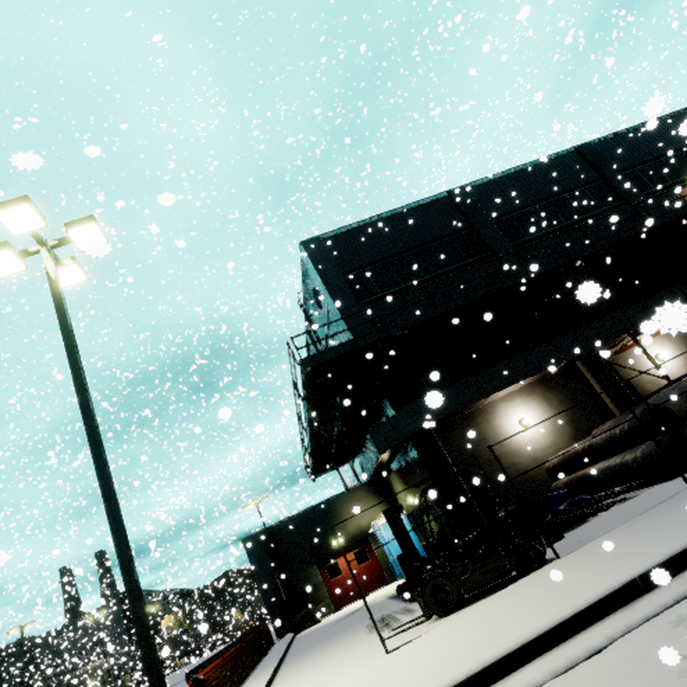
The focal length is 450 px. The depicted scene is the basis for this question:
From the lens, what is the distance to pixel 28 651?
163ft

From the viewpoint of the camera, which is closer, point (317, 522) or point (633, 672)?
point (633, 672)

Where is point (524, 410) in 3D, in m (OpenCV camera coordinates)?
(7.20, 2.76, 17.76)

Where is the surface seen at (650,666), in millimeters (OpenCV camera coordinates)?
(2340, 2477, 3281)

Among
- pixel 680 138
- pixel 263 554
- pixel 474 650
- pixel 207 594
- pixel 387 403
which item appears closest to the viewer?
pixel 474 650

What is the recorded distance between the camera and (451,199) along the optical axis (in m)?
23.1

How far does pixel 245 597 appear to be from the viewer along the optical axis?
236ft

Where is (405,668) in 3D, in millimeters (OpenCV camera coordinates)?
(780, 4098, 5311)

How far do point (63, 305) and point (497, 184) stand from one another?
70.4 feet

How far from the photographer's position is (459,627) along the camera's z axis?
592 centimetres

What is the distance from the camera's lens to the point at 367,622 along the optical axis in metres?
12.1

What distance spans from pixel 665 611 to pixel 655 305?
18.1 meters

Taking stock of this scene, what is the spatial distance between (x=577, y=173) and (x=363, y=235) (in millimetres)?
12160

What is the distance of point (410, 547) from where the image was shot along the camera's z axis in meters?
8.71

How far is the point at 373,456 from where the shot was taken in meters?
18.1

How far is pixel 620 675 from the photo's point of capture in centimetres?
335

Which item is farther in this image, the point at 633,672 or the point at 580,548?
the point at 580,548

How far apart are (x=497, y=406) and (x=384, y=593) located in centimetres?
919

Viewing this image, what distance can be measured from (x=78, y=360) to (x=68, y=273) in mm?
3155

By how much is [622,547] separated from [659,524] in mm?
698

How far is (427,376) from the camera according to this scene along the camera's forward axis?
60.1ft

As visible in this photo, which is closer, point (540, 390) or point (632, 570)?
point (632, 570)

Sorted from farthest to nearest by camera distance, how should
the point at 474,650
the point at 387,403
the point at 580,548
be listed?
the point at 387,403 > the point at 580,548 > the point at 474,650
